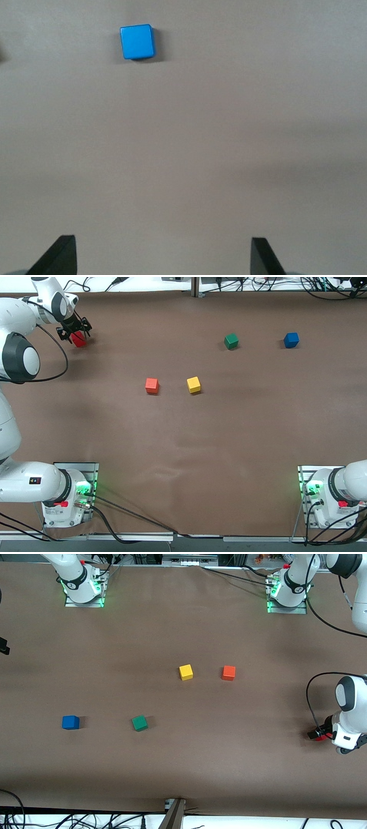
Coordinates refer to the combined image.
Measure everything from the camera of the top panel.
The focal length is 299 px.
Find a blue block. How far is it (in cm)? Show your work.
Location: (138, 41)
Edge pixels: (135, 25), (140, 59)
Size in the image = √((140 - 135)² + (59 - 25)²) = 34 px
Actual size ≈ 5.3 cm
Distance = focal length × actual size / size in the image = 299 × 5.3 / 34 = 46.6 cm
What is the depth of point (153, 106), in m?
0.545
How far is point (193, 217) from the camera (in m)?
0.596
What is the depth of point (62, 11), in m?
0.509
